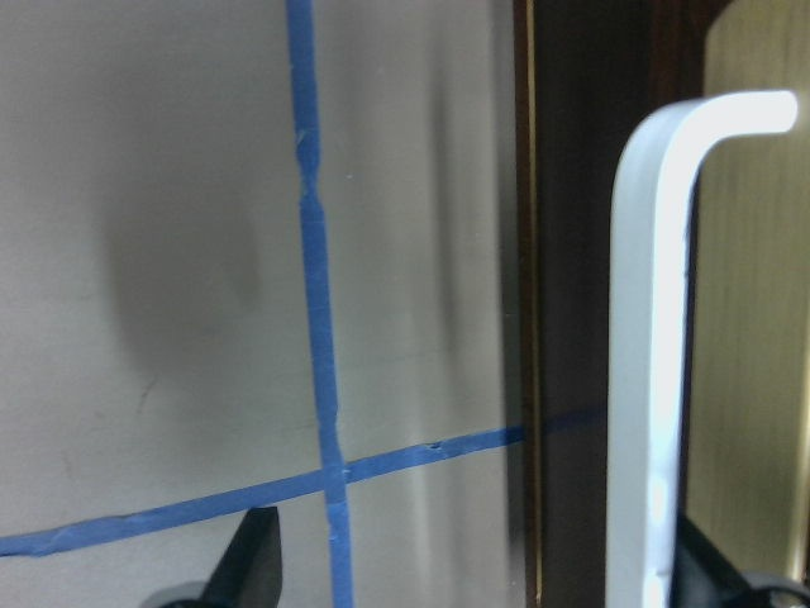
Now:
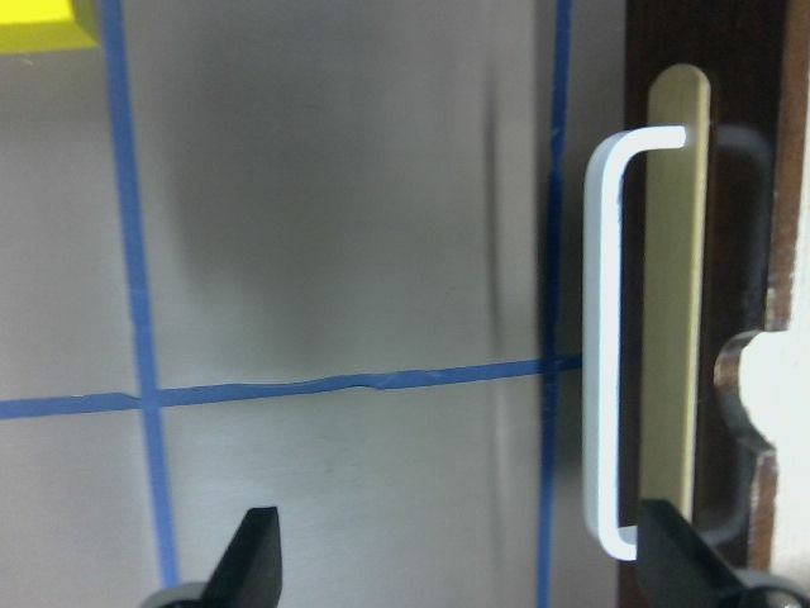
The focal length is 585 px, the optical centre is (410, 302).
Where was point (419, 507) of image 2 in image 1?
out of view
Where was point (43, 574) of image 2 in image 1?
out of view
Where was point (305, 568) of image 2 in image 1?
out of view
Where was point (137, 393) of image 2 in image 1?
out of view
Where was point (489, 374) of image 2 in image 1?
[175, 514]
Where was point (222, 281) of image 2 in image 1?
out of view
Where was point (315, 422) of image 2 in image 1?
out of view
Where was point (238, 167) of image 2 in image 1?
out of view
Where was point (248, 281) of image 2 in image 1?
out of view
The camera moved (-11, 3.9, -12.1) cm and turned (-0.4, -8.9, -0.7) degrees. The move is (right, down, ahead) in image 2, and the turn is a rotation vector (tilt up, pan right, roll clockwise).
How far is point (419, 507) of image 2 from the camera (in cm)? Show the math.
Match in image 1: out of view, so can't triangulate
Depth ≈ 38.3 cm
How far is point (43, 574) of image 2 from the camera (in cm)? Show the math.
Match in image 1: out of view, so can't triangulate
Depth ≈ 33.5 cm
